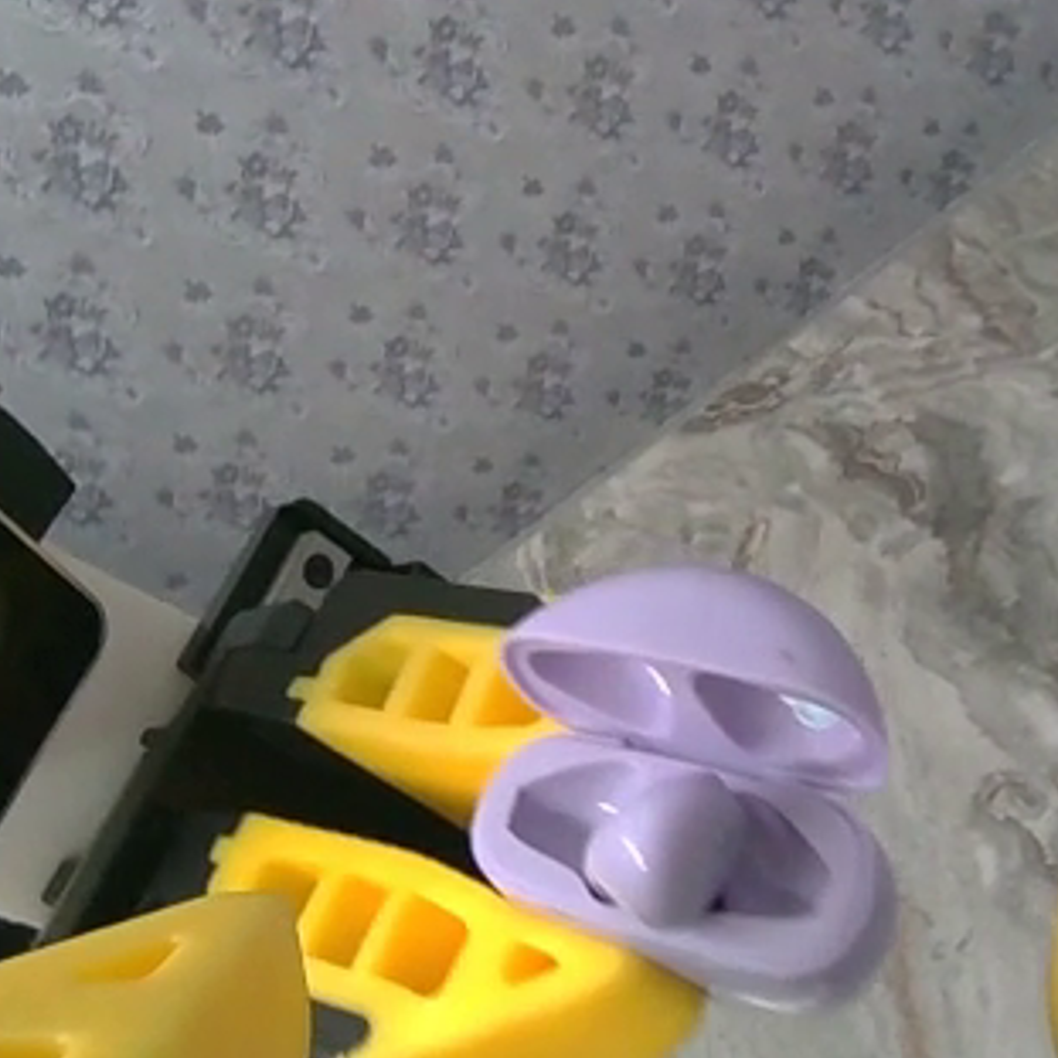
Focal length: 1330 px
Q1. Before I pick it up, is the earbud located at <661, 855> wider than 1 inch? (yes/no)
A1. No

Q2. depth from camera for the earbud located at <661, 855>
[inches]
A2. 5.4

